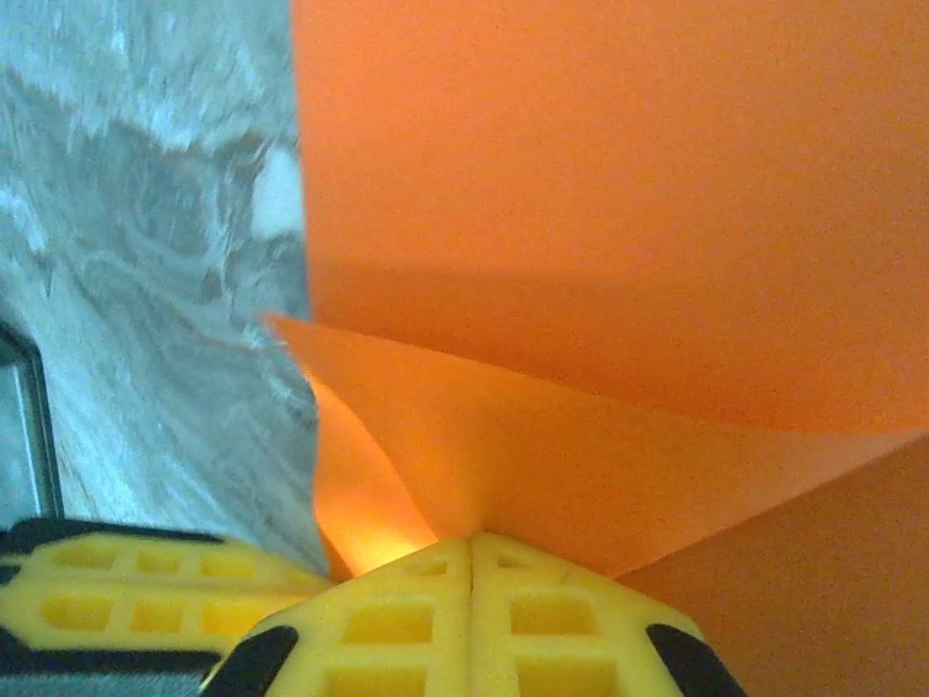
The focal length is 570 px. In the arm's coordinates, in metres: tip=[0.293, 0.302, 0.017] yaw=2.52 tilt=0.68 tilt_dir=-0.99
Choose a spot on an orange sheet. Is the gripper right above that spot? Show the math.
Orange sheet: at (627, 225)
Where the gripper would land: (480, 557)
Offset right in the image ≈ 0.024 m
Offset up in the image ≈ 0.054 m
Image right, in the arm's axes = (cos(yaw), sin(yaw)) = (cos(2.52), sin(2.52)) = (-0.813, 0.582)
Image up, in the arm's axes = (-sin(yaw), cos(yaw)) = (-0.582, -0.813)
Move = offset right × image right + offset up × image up = 0.024 × (-0.813, 0.582) + 0.054 × (-0.582, -0.813) = (-0.051, -0.030) m
Goal = tip + move = (0.293, 0.302) + (-0.051, -0.030) = (0.242, 0.272) m
Length of the move = √((-0.051)² + (-0.030)²) = 0.059 m
Lined up (within 0.02 m)? 0.059 ≥ 0.02, so no
